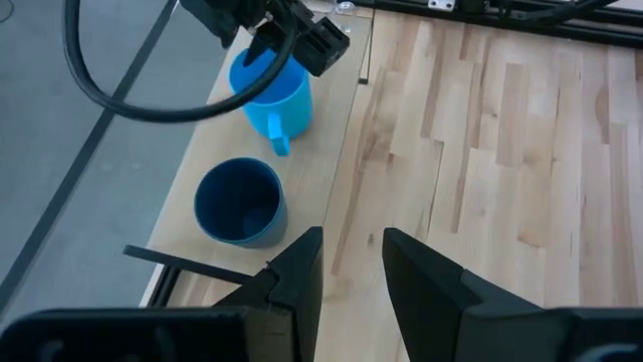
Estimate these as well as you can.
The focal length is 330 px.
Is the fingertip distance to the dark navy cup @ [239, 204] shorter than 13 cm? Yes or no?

no

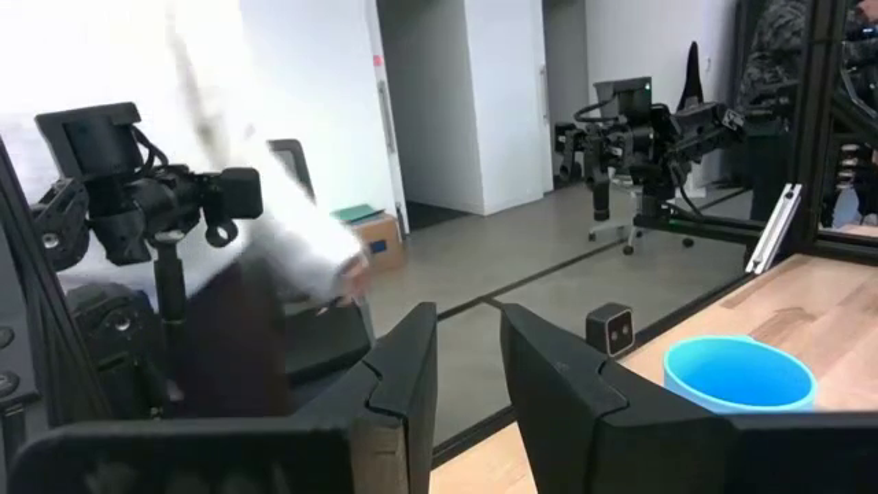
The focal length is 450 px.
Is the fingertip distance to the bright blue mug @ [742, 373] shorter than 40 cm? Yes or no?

yes

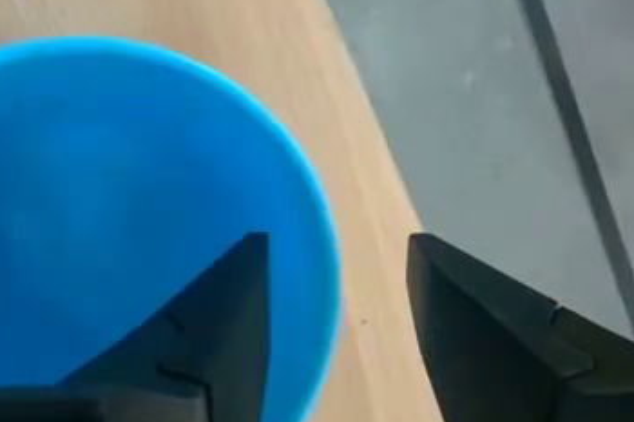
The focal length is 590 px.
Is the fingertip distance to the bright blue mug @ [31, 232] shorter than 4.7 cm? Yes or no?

no

